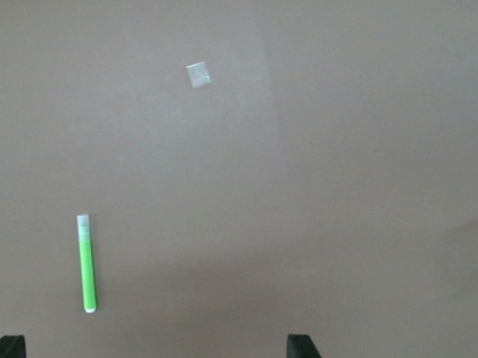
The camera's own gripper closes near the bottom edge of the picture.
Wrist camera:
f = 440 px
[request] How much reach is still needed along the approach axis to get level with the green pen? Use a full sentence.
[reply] Ignoring sideways offset, the green pen is ahead of the fingertips along the gripper's axis by 41.9 cm.
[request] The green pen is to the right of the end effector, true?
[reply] Nope.
